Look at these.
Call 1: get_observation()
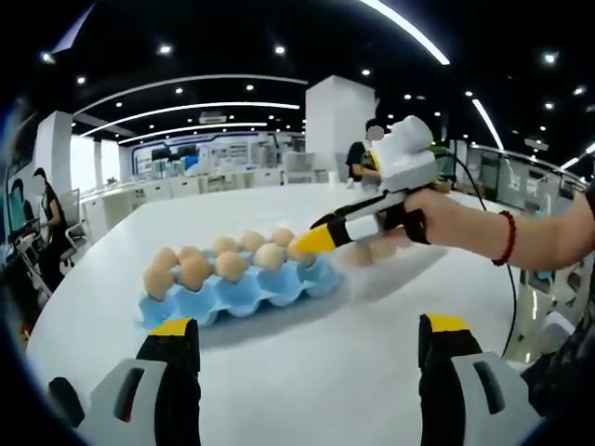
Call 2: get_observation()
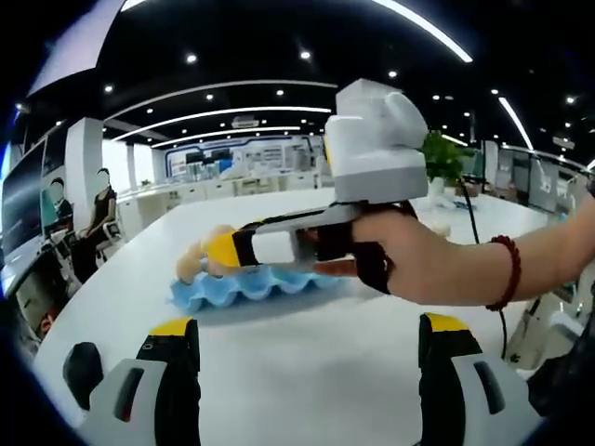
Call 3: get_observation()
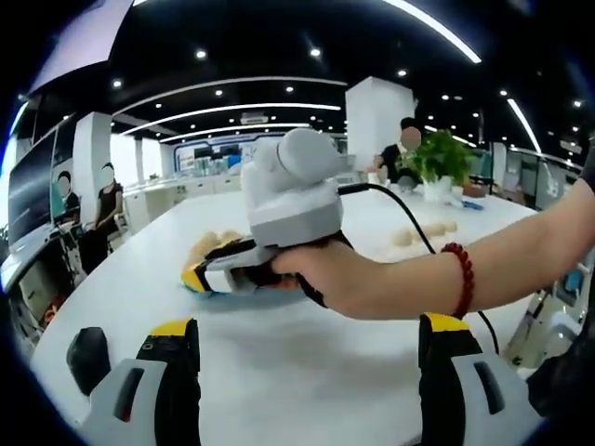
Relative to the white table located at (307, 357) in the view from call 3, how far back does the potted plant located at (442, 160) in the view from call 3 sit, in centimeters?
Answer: approx. 48.4 centimetres
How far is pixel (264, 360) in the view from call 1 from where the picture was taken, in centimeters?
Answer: approx. 14.5 centimetres
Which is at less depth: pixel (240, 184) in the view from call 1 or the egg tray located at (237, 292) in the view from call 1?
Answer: the egg tray located at (237, 292) in the view from call 1
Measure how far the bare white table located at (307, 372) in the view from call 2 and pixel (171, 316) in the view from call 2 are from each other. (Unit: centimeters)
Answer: approx. 18.6 centimetres
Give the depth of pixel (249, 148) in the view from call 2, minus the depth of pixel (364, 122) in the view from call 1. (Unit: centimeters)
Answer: 216.6 centimetres
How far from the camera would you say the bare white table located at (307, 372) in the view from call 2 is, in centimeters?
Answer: approx. 14.2 centimetres
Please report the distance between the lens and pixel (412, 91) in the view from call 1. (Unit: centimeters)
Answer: approx. 313.8 centimetres
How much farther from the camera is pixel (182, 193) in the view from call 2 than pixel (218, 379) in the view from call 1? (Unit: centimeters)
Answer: 232.7 centimetres
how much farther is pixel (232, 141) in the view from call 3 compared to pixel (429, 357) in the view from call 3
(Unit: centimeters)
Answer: approx. 535.0 centimetres
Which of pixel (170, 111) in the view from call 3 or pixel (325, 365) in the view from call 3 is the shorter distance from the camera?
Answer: pixel (325, 365) in the view from call 3
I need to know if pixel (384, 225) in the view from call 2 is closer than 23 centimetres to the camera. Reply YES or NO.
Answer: YES
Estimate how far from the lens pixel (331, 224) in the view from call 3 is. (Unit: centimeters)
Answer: approx. 13.2 centimetres
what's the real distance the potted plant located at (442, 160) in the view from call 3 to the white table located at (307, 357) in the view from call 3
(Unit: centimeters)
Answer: approx. 84.4 centimetres
